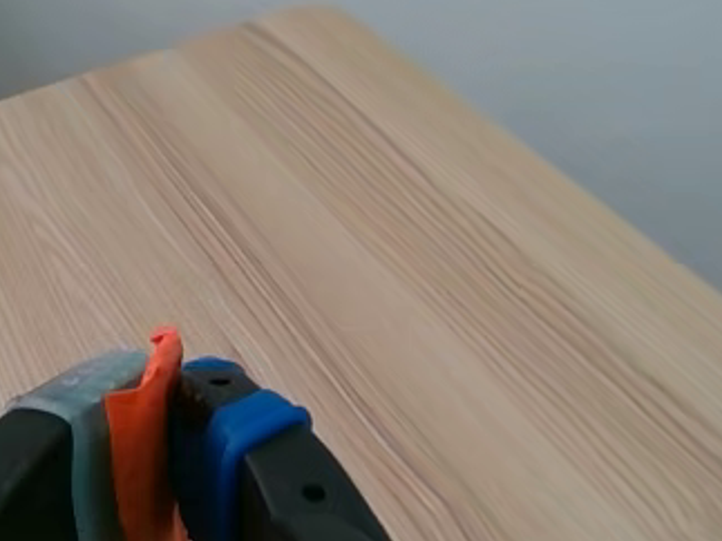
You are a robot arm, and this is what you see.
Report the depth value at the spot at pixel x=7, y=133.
Its depth is about 62.2cm.
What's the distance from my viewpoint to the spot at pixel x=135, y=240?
The spot at pixel x=135, y=240 sits about 54.5cm away.
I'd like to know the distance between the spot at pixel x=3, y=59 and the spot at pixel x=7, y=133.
Roughly 57.3cm in a straight line.
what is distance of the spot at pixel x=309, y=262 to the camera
About 53.6cm from the camera.
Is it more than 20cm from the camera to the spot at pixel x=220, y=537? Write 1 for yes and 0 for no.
0
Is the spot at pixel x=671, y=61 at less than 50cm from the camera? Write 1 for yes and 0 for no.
0
